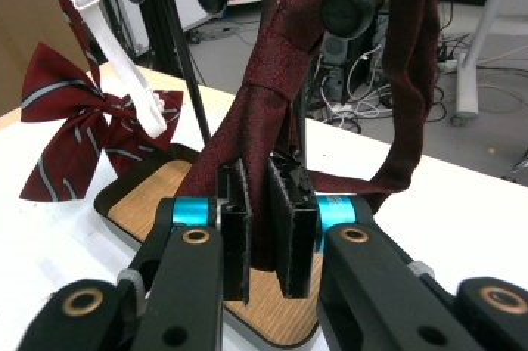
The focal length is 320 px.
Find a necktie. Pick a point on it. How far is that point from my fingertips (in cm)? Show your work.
Where the fingertips would meet: pixel (246, 192), depth ~ 11.2 cm
Necktie: pixel (64, 96), depth ~ 23.7 cm
Ahead = object depth - fingertip depth = 23.7 - 11.2 = 12.5 cm
Right of the fingertips ~ -12.5 cm
Down from the fingertips ~ -6.3 cm
Distance = sqrt(ahead**2 + right**2 + down**2) = sqrt(12.5**2 + (-12.5)**2 + (-6.3)**2) = 18.8 cm
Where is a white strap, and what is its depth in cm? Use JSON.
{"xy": [148, 103], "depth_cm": 21.2}
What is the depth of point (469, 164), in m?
1.115
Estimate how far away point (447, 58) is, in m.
1.582
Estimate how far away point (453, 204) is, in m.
0.251
